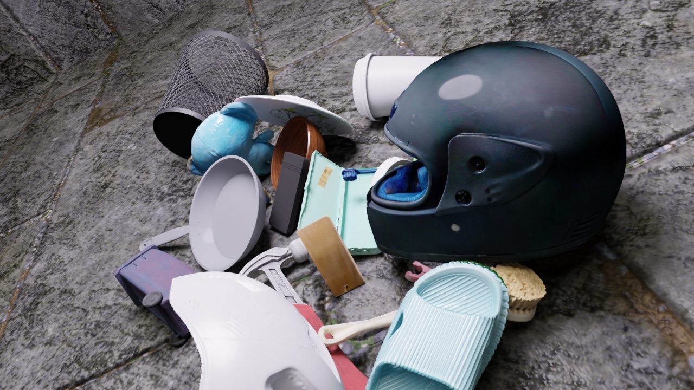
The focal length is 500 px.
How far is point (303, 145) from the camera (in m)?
0.890
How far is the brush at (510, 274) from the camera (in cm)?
58.4
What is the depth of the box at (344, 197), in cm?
79.5
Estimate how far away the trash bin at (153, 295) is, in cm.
80.2
